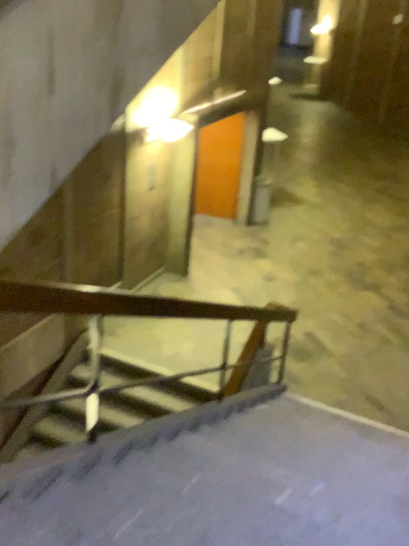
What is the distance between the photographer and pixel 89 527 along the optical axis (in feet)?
8.51

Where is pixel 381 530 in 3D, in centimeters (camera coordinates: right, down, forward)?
(89, 129, 340)

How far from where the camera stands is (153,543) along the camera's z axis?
8.52 ft

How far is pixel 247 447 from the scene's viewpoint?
4270mm

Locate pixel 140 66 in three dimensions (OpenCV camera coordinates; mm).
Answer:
(-305, -978, 3223)

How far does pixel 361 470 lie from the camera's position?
176 inches

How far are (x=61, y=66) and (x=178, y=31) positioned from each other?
102 cm

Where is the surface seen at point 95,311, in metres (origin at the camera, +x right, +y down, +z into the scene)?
(-0.43, 0.15, 2.73)

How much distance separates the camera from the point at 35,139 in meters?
2.63

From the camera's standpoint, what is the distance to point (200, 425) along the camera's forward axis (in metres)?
4.48

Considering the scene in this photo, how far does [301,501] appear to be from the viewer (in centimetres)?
352

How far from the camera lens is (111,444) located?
3.55 metres

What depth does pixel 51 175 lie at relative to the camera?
9.21 ft
